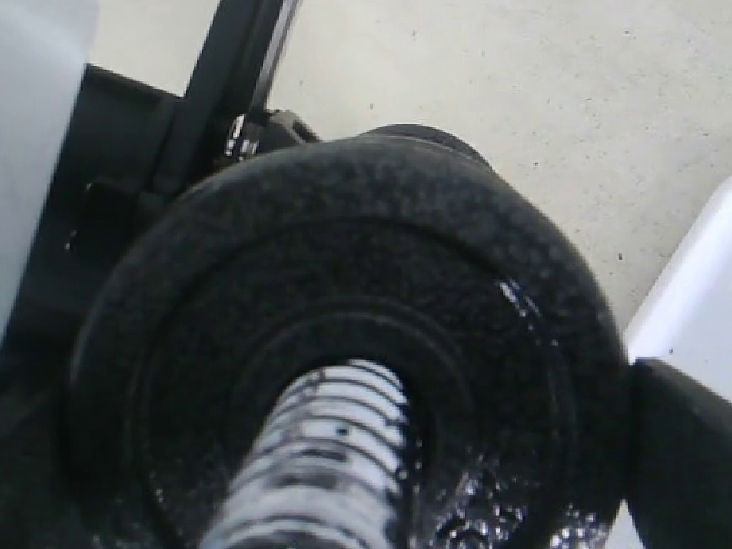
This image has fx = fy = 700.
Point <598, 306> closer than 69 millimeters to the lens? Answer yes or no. no
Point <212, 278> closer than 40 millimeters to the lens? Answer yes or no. no
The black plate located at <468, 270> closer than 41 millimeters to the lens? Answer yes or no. no
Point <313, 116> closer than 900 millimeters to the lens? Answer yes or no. yes
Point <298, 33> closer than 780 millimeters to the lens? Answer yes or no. yes
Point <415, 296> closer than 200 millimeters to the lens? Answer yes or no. yes
